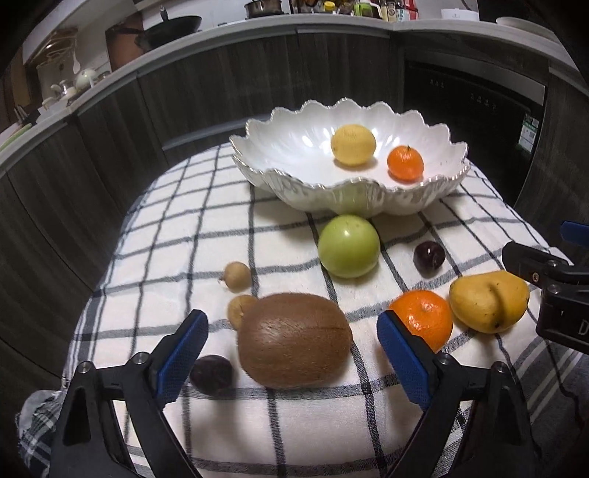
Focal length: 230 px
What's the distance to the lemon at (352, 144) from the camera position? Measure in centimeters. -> 25 centimeters
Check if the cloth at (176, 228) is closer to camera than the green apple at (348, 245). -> no
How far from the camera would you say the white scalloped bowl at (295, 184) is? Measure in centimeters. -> 16 centimeters
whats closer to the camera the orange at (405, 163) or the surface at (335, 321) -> the surface at (335, 321)
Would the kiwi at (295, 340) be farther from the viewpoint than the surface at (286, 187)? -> no
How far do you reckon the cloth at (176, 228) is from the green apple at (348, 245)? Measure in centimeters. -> 20 centimeters
